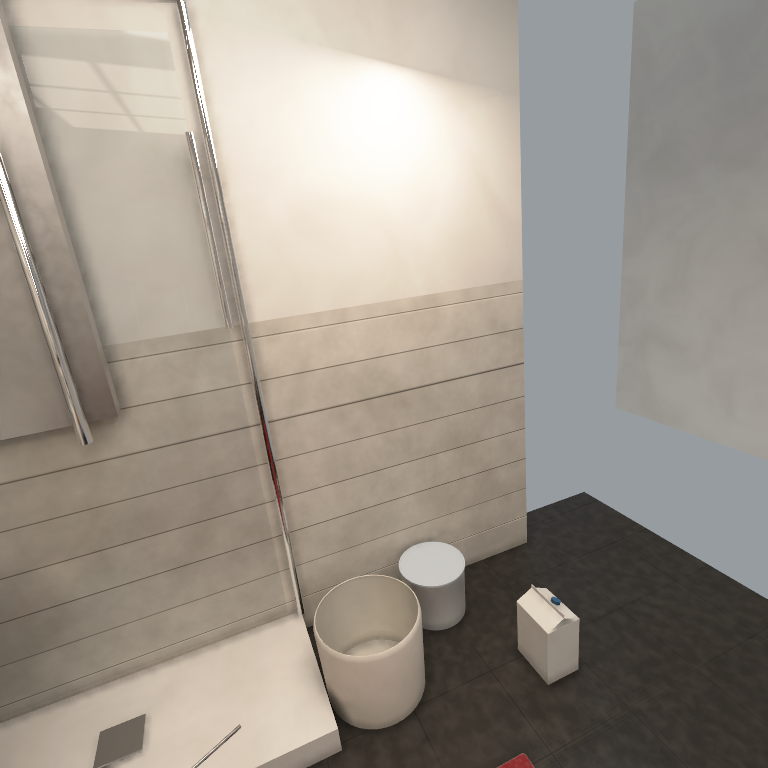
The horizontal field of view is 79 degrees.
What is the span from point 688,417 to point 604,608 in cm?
187.8

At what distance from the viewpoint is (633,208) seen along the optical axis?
3175mm

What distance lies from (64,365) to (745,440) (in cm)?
344.3

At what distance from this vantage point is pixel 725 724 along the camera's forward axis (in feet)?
4.48

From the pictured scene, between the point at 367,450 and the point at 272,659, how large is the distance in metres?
0.81

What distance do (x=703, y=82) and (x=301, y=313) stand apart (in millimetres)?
2746

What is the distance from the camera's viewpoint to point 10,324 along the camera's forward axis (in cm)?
121.9

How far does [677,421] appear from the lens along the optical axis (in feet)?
10.50

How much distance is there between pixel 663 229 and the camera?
9.868 ft

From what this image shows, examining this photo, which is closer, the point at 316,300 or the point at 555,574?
the point at 316,300

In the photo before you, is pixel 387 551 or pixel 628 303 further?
pixel 628 303

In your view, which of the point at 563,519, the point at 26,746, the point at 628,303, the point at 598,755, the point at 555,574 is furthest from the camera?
the point at 628,303

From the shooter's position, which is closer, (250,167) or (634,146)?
(250,167)

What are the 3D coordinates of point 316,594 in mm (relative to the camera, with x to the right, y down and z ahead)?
(-271, 844, 1860)

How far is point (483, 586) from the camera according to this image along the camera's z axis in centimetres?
199.4

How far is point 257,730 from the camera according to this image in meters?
1.41

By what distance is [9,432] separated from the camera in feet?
4.19

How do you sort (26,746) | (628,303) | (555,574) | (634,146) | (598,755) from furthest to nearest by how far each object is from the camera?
1. (628,303)
2. (634,146)
3. (555,574)
4. (26,746)
5. (598,755)

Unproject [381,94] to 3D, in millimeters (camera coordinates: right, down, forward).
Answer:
(-8, -935, 1497)

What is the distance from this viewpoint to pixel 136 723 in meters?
1.46

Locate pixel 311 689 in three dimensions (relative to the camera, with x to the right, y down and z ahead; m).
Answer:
(-0.237, 0.999, 1.516)

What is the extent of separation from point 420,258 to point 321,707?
1523 mm

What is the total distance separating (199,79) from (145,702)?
1936 mm
